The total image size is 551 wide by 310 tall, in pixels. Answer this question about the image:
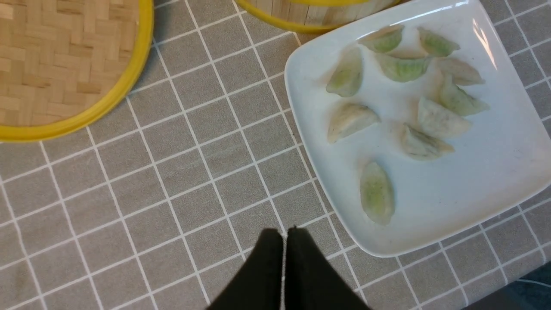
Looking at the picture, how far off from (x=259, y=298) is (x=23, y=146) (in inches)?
15.87

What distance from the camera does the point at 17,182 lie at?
1.263 ft

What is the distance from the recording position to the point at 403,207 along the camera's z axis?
1.300 feet

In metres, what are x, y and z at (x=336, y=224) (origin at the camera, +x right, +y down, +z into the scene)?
(0.060, 0.066, 0.394)

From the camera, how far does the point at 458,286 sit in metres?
0.39

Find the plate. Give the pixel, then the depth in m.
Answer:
(452,193), 0.402 m

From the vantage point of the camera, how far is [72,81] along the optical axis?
0.39 m

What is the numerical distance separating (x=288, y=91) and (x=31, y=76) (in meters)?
0.26

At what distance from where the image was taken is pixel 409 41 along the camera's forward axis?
0.42 metres

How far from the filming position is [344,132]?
0.39 m

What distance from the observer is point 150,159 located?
1.293ft

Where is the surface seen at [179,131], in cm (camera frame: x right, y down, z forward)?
(-10.0, -2.9, 39.9)

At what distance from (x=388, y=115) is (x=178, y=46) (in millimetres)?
232

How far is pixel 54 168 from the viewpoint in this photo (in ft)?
1.27
